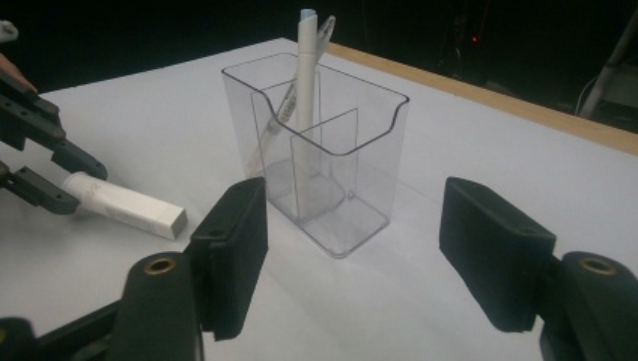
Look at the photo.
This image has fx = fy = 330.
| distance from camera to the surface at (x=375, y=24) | 1454 millimetres |
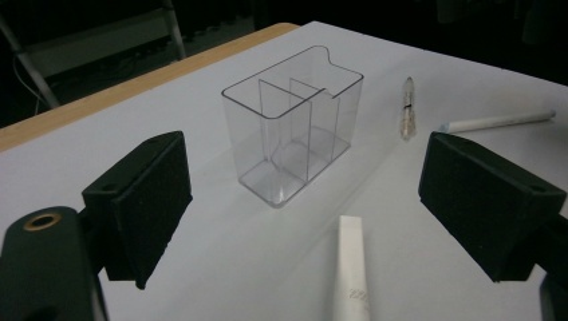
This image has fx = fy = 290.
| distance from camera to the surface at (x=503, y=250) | 71 millimetres |
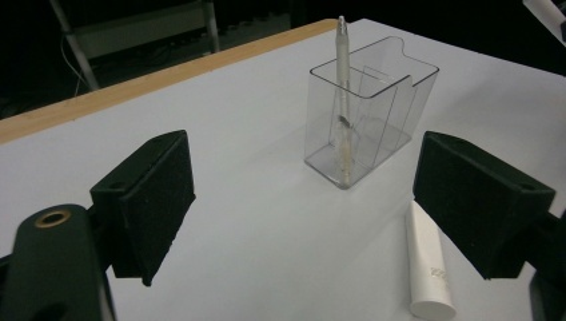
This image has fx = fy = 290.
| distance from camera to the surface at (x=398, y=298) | 206 millimetres |
